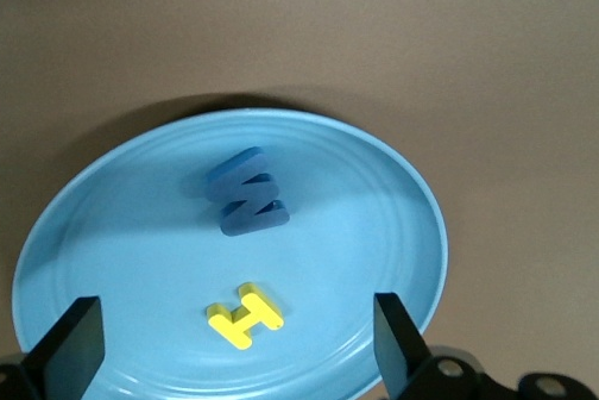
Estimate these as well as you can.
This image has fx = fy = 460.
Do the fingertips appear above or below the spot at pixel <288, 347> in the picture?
Above

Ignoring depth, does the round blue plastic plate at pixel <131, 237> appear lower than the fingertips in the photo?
No

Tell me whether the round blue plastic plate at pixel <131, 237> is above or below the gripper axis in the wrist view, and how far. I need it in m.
Up: 0.008 meters

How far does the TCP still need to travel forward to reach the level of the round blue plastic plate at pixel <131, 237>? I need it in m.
0.044 meters

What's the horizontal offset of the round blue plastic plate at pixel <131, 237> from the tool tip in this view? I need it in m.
Left: 0.051 meters

